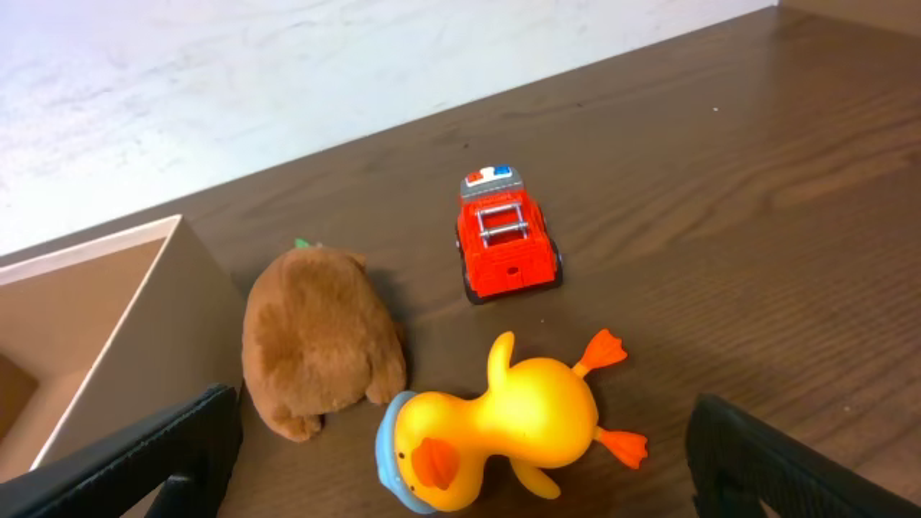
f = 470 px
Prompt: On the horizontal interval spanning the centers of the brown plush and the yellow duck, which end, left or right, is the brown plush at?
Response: Left.

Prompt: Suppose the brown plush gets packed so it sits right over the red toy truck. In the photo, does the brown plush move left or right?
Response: Right.

